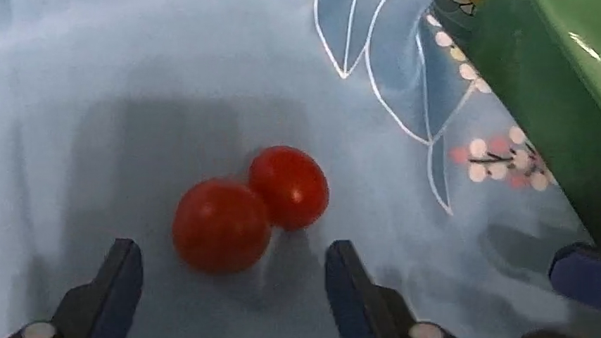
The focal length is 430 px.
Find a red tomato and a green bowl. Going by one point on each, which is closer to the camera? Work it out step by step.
Red tomato: at (283, 174), depth ≈ 14.1 cm
Green bowl: at (573, 44), depth ≈ 11.5 cm
Depths: 11.5 < 14.1
Closer: green bowl
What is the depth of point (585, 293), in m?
0.094
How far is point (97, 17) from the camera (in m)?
0.186
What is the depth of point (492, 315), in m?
0.134
